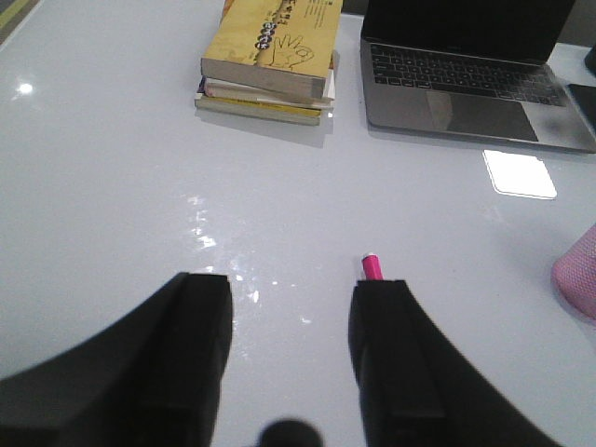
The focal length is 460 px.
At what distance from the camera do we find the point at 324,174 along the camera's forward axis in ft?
1.671

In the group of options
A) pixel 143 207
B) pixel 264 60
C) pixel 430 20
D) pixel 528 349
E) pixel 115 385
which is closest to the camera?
pixel 115 385

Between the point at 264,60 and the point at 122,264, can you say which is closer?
the point at 122,264

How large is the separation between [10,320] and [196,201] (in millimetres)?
184

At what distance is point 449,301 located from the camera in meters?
0.422

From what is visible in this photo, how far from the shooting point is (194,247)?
0.424 m

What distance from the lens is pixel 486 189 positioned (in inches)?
20.73

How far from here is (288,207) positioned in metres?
0.471

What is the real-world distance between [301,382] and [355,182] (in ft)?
0.756

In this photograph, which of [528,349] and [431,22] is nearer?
[528,349]

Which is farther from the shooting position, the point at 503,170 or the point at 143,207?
the point at 503,170

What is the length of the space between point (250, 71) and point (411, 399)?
0.488 m

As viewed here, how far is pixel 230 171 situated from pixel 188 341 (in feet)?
1.346

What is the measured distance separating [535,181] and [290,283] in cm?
33.5

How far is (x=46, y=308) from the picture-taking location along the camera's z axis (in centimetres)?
36.8

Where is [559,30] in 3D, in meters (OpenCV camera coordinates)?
(0.393, -0.260, 0.694)

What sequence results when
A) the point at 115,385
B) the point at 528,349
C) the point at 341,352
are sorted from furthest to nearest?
the point at 528,349 > the point at 341,352 > the point at 115,385

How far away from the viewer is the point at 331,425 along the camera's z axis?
33.9cm

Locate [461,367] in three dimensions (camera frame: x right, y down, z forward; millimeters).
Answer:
(30, 30, 84)

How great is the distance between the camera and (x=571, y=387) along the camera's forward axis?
0.382 meters

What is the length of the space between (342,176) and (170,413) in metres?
0.444

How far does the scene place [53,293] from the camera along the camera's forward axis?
37.7cm

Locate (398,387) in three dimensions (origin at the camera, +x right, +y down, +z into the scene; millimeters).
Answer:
(17, 32, 79)
